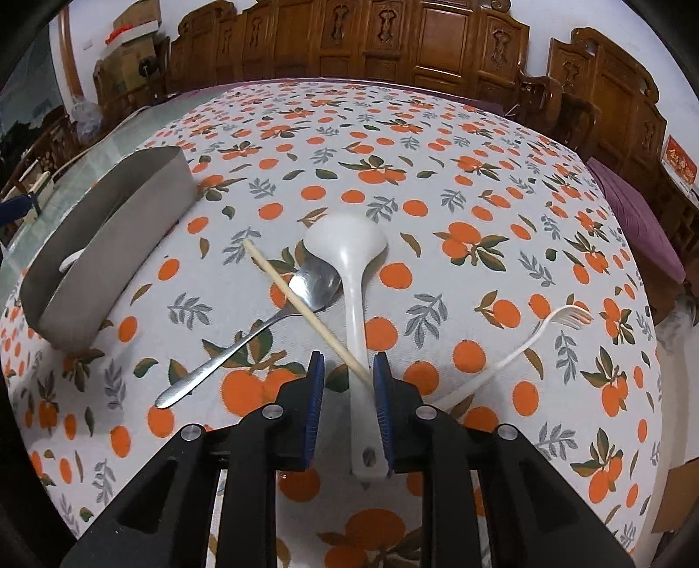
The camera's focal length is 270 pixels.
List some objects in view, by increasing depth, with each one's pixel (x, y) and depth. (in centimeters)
wooden chopstick: [353, 364]; 13.3 cm
white plastic fork: [574, 316]; 15.1 cm
metal spoon: [316, 282]; 15.2 cm
white plastic ladle: [348, 242]; 15.9 cm

